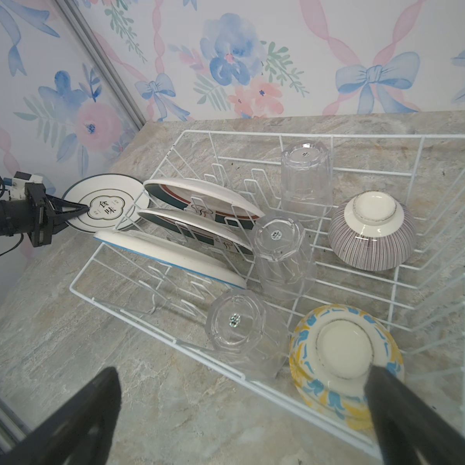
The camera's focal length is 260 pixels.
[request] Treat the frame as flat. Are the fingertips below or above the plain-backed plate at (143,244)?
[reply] Below
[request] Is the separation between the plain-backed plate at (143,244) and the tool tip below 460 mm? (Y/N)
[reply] Y
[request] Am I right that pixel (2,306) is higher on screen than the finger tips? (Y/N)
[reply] Y
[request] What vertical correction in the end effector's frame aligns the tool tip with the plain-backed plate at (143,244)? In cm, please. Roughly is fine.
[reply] Down: 4 cm
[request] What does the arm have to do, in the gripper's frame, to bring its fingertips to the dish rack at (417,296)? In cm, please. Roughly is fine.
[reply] Right: 23 cm, down: 13 cm, forward: 20 cm
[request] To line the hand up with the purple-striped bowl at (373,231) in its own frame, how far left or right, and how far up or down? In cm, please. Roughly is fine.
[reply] Right: 16 cm, down: 5 cm
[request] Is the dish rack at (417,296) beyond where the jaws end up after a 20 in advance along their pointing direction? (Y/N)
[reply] N
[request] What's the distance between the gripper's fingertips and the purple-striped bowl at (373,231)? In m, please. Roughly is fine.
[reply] 0.28 m
